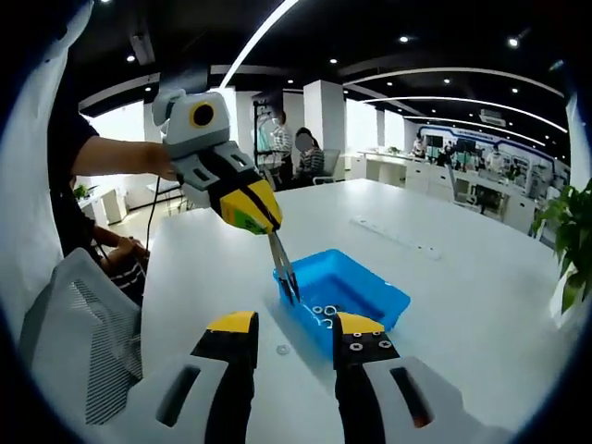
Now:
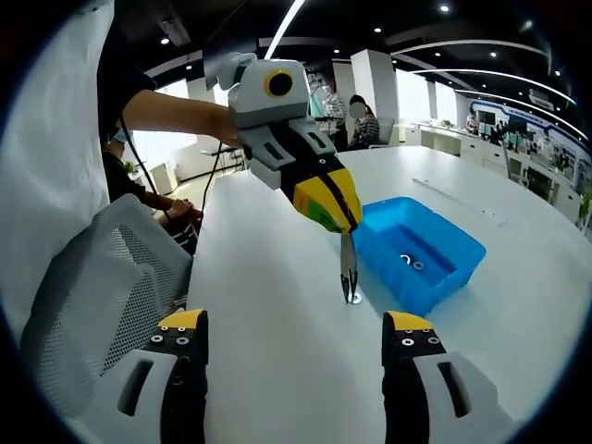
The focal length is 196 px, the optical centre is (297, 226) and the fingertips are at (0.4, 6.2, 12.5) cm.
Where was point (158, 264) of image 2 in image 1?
[112, 315]
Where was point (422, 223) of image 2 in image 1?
[349, 274]
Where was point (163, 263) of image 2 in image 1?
[116, 314]
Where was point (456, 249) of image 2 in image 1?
[382, 298]
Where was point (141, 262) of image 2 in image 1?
[97, 313]
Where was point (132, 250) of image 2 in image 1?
[89, 302]
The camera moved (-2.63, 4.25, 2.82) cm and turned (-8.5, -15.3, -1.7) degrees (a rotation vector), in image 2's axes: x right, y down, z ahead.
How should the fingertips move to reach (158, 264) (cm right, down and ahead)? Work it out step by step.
Match in image 1: (112, 315)
Lens distortion: too large to triangulate
Estimated depth ~ 23.7 cm
Right of the camera ~ -20.8 cm
Down from the camera ~ 5.7 cm
Offset = (right, down, depth) - fingertips = (-20.8, 5.7, 23.7) - (0.4, 6.2, 12.5) = (-21.2, -0.5, 11.2) cm
Between the fingers? no
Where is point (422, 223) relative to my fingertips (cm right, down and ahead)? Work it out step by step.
Match in image 1: (349, 274)
Lens distortion: too large to triangulate
Estimated depth ~ 25.5 cm
Right of the camera ~ 19.1 cm
Down from the camera ~ -0.4 cm
Offset = (right, down, depth) - fingertips = (19.1, -0.4, 25.5) - (0.4, 6.2, 12.5) = (18.7, -6.6, 13.0) cm
Between the fingers? no
